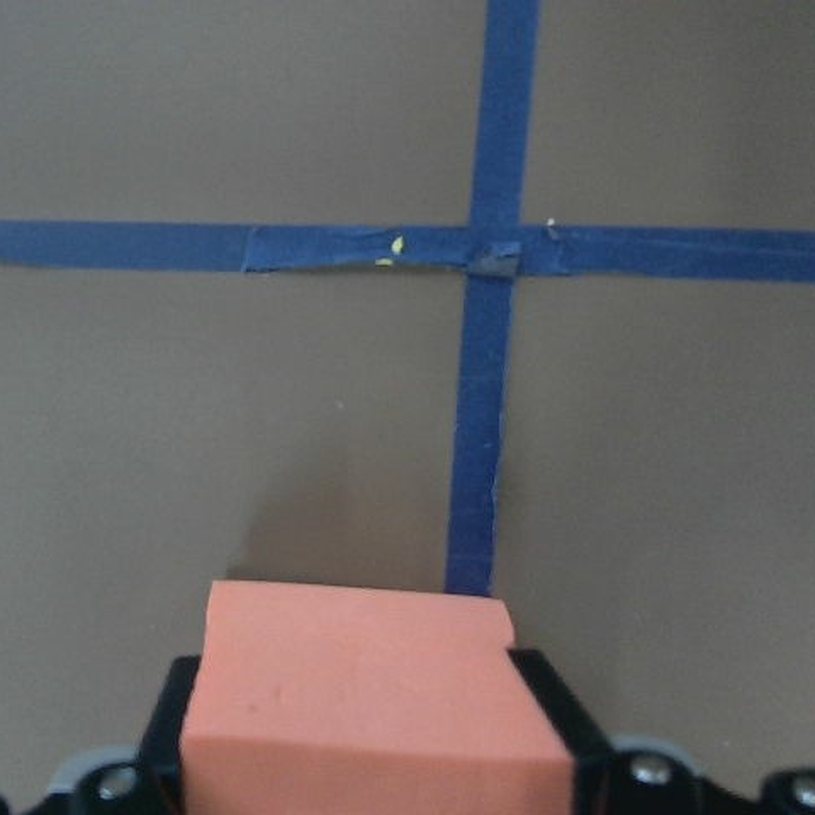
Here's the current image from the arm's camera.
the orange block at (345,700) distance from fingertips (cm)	3.3
